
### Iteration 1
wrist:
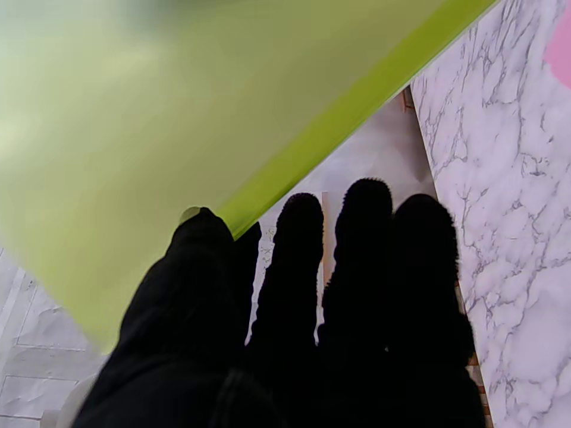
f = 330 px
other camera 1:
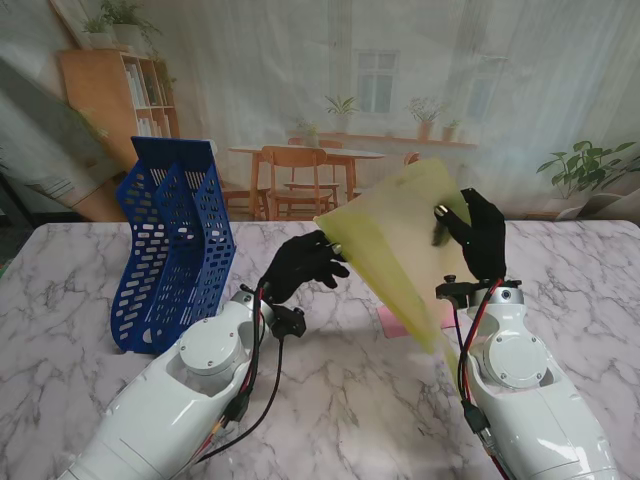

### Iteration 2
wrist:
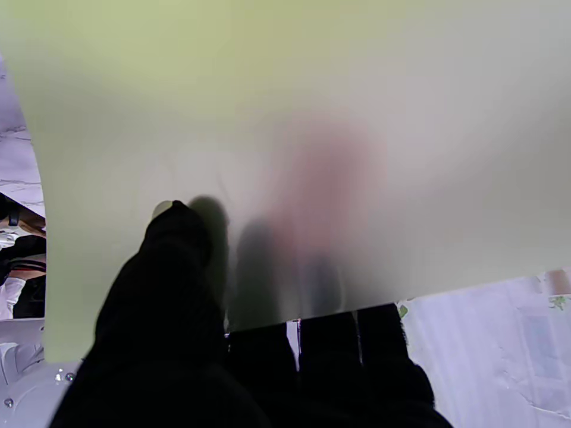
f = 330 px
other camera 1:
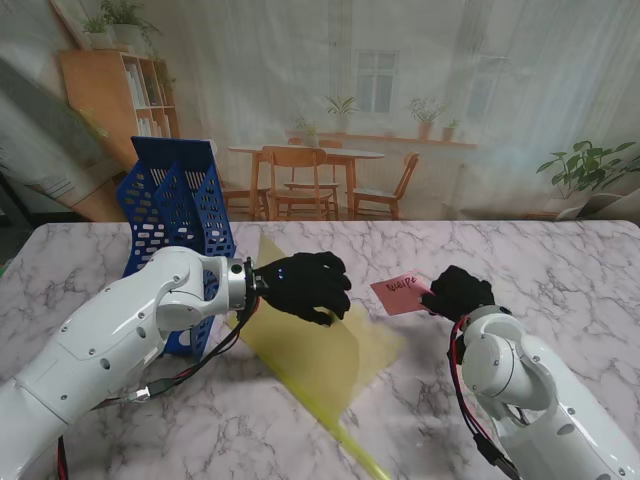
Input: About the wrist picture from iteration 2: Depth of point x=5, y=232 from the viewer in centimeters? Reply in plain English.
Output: The range from the camera to point x=5, y=232 is 101.9 cm.
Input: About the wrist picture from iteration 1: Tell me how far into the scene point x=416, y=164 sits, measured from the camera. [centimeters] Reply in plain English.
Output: Relative to the camera, point x=416, y=164 sits at a depth of 63.9 cm.
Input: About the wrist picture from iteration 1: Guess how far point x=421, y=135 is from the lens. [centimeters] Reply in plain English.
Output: Point x=421, y=135 appears at a camera distance of 65.9 cm.
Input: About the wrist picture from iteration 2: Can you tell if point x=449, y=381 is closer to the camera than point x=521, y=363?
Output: No
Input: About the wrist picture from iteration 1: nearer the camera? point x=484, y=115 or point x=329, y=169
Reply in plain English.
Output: Between point x=484, y=115 and point x=329, y=169, the one more in the foreground is point x=484, y=115.
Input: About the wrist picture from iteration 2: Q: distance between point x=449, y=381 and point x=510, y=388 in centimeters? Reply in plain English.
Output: The 3D distance between point x=449, y=381 and point x=510, y=388 comes to 11.9 cm.
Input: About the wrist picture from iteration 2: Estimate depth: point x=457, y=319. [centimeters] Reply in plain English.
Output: The distance from the camera to point x=457, y=319 is 63.3 cm.
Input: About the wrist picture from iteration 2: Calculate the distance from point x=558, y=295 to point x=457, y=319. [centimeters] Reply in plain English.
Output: The vector from point x=558, y=295 to point x=457, y=319 has a length of 17.3 cm.
